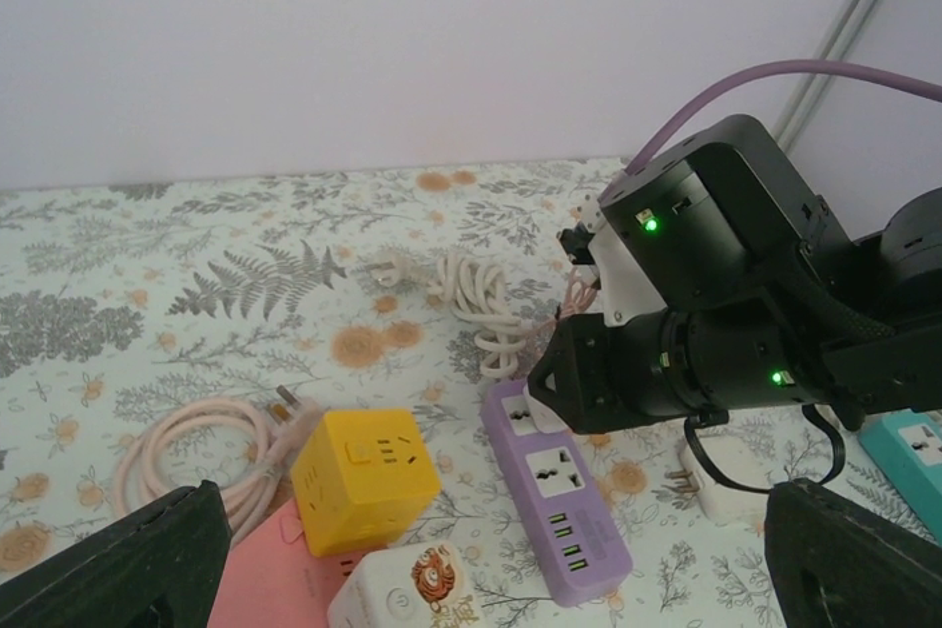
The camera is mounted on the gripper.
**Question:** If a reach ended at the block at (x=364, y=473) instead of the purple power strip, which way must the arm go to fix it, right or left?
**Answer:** right

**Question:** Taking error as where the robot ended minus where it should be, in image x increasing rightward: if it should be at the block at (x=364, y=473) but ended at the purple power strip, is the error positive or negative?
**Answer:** positive

